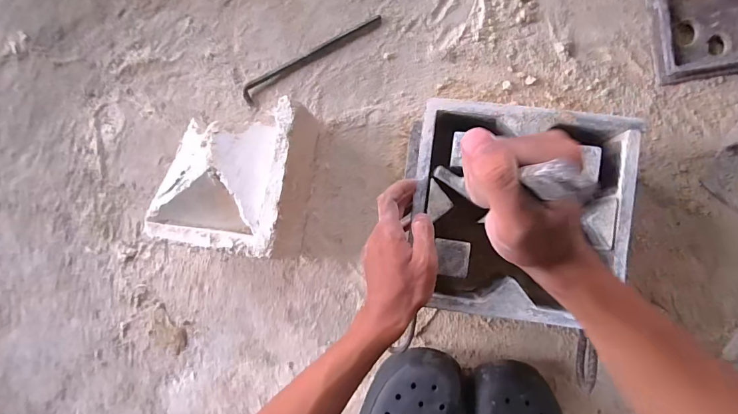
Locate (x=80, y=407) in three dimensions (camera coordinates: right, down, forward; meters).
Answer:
(-0.433, 0.302, 0.591)

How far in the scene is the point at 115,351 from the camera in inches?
23.20

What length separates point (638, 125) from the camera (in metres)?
0.383

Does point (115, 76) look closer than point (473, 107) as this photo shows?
No

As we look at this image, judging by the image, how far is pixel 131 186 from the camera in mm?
608

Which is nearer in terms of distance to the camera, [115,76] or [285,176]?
[285,176]

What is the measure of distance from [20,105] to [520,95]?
0.770m

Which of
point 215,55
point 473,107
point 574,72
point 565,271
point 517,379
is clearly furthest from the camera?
point 215,55

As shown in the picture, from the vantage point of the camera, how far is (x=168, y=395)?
57.1cm

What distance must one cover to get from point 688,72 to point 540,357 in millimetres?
435

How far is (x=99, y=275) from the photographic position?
0.605 m

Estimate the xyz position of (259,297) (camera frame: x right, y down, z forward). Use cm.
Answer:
(-15.6, 13.1, 55.5)

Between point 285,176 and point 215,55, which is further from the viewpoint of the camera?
point 215,55

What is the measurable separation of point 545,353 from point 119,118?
725 millimetres

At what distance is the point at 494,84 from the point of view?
1.757ft

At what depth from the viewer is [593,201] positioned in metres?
0.440

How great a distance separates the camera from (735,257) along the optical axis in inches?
19.08

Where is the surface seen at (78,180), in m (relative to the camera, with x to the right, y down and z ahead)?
(-0.455, -0.041, 0.622)

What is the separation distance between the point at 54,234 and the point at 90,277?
0.293 ft

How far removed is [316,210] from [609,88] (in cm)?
44.5

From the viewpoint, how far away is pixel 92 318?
1.964 feet

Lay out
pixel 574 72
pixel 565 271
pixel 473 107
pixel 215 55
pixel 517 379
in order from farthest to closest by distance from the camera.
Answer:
pixel 215 55
pixel 574 72
pixel 517 379
pixel 473 107
pixel 565 271

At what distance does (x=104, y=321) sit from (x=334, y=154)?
1.421ft
